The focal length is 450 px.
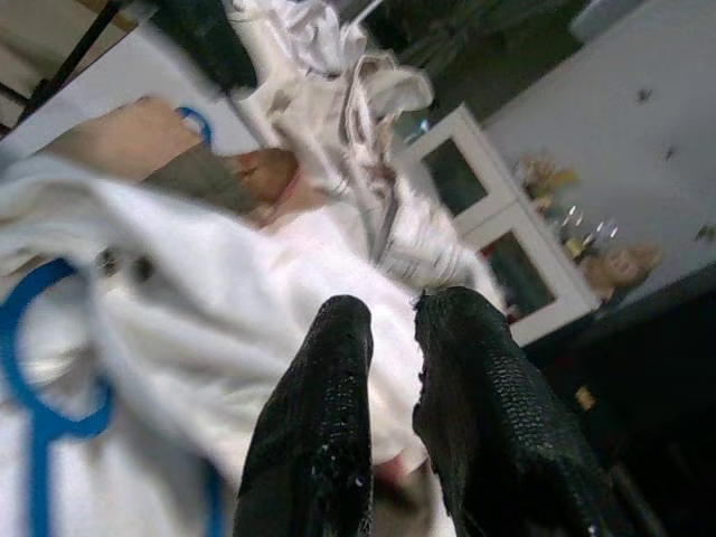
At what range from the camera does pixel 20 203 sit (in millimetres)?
173

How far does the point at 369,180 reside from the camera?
1.828 feet

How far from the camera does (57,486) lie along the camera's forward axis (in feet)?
0.507

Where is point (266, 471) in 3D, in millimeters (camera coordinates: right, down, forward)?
(-12, 28, 61)

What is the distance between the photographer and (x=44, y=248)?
17.1 cm

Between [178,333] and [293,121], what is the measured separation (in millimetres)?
390

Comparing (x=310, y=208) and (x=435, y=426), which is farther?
(x=310, y=208)

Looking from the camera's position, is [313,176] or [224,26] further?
[313,176]

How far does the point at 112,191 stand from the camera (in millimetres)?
186

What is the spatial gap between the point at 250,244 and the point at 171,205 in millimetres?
40

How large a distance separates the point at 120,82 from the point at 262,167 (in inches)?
6.05

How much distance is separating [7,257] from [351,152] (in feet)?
1.407

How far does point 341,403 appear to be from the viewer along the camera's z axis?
0.215 ft

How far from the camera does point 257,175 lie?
30.2 cm

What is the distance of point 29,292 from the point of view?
0.583ft

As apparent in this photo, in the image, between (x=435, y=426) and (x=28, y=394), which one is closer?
(x=435, y=426)

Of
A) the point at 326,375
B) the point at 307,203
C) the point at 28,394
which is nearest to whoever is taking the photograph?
the point at 326,375

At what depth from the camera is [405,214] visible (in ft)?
1.531

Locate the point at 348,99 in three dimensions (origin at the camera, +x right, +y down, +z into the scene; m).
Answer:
(-0.010, -0.244, 0.657)

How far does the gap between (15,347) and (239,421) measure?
0.087 m

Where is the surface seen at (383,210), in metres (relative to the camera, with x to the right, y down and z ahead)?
(0.032, -0.062, 0.513)

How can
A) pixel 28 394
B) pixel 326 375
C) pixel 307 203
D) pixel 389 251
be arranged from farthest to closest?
pixel 389 251
pixel 307 203
pixel 28 394
pixel 326 375
